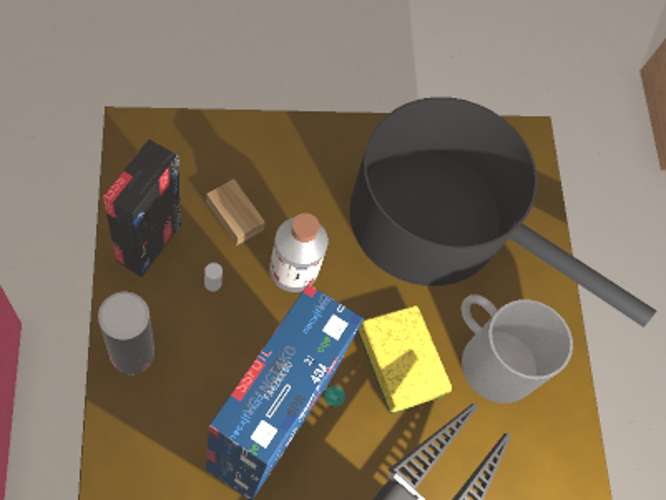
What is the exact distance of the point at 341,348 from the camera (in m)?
0.785

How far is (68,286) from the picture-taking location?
6.328 ft

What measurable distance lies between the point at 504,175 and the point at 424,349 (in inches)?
9.93

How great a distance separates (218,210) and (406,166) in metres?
0.257

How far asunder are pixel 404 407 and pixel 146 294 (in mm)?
332

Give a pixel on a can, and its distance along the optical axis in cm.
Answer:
(127, 333), 84.8 cm

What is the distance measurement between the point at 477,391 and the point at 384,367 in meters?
0.120

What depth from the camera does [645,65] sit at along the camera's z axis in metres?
2.396

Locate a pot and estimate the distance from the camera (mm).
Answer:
(455, 200), 1123 mm

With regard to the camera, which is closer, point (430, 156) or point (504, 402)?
point (504, 402)

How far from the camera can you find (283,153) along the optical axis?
1.120m

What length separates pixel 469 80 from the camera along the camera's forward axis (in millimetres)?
2338

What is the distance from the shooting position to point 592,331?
2.081 metres

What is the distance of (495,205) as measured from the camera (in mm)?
1128

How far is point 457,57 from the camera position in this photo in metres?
2.365

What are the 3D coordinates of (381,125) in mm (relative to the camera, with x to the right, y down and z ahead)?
(55, -146, 1024)

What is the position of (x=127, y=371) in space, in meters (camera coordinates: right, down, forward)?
(-0.235, 0.139, 0.950)

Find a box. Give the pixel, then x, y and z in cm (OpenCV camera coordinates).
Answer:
[145,206], at (-19.9, -4.6, 89.1)
